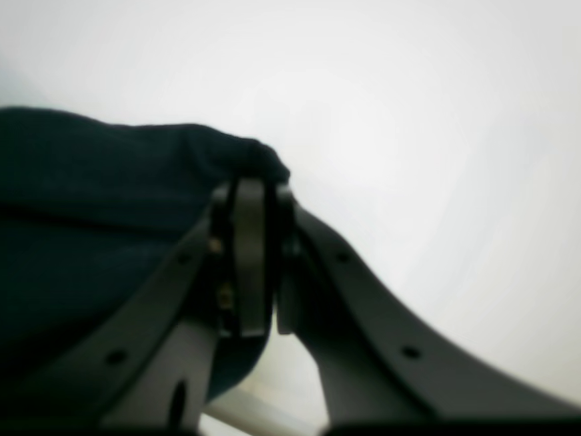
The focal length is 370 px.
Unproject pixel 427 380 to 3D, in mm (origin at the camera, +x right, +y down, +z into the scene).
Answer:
(19, 23, 53)

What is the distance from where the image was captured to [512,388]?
0.05m

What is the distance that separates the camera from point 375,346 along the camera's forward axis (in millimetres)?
58

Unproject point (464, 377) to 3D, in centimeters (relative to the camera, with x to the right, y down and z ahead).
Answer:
(2.5, 2.3, 5.4)

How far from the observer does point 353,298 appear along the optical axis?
0.07 meters

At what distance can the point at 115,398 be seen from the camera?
0.155 ft

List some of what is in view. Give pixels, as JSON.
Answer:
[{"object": "T-shirt", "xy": [3, 218]}]

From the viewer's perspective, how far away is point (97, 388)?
0.05 meters

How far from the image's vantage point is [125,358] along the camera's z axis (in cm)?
5.6

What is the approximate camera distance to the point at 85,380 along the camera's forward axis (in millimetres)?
50

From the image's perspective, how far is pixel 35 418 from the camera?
0.04 metres
